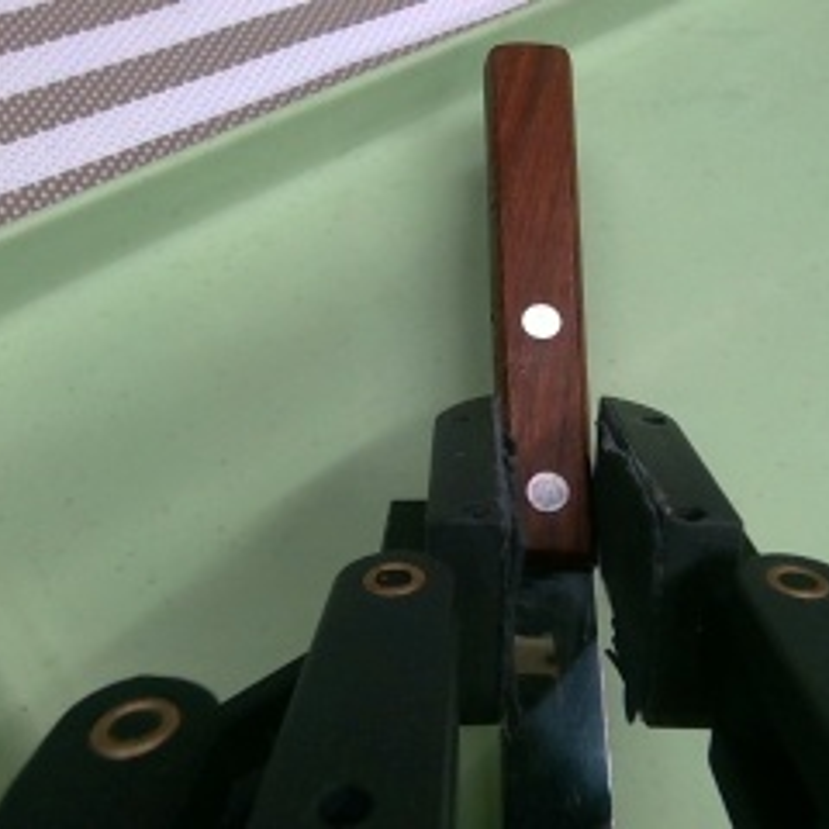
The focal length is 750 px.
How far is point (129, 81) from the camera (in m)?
0.154
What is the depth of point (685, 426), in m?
0.136
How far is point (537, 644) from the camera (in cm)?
8.4
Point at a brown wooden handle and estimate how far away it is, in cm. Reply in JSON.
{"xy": [526, 74], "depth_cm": 12.2}
